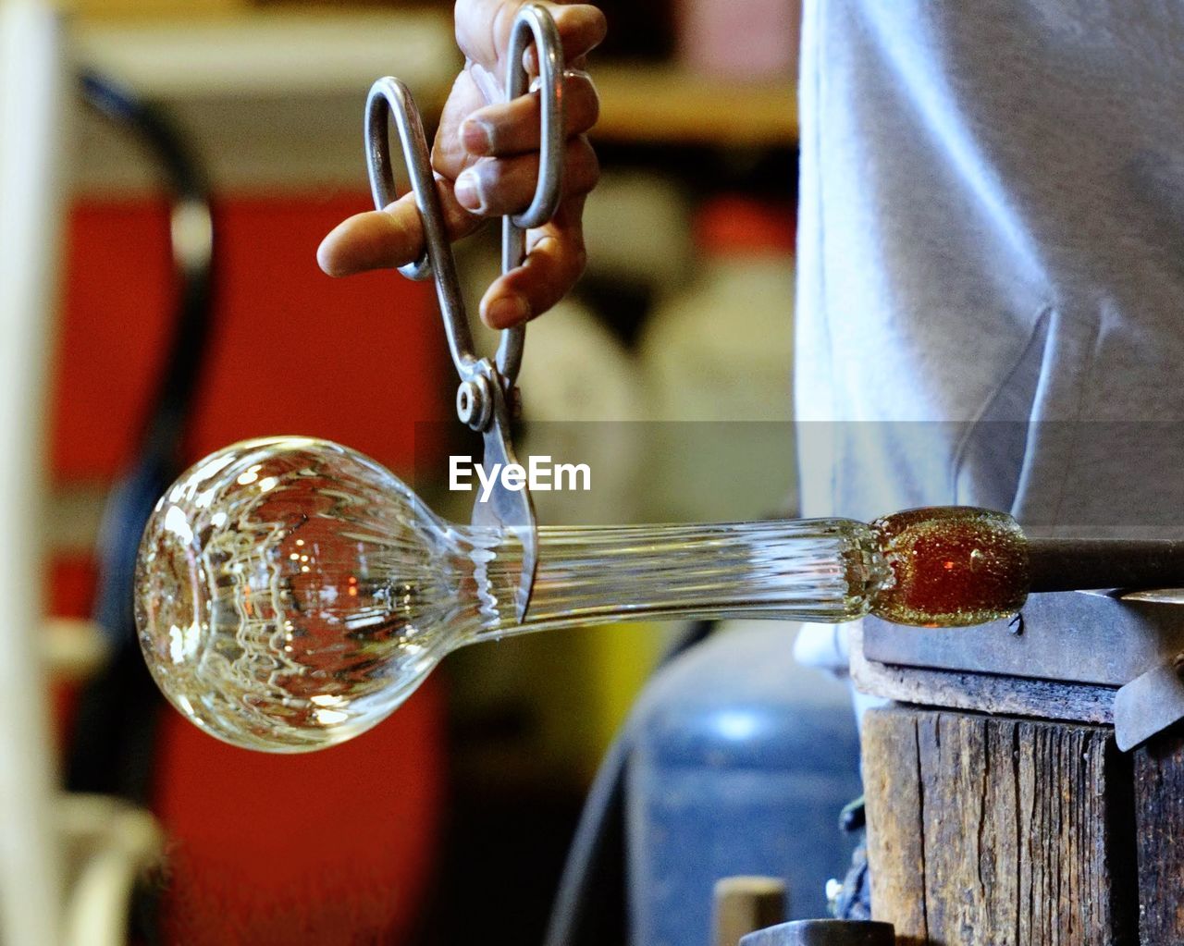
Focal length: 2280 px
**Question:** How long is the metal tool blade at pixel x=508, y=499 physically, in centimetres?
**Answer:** 7.9

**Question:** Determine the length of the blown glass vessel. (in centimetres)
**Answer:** 28.7

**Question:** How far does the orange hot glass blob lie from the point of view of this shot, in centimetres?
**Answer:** 74.1

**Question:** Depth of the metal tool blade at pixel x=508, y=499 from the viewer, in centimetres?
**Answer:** 72.7

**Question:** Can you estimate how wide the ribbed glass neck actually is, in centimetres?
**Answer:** 2.9

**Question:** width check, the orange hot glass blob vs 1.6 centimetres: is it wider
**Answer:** Yes.

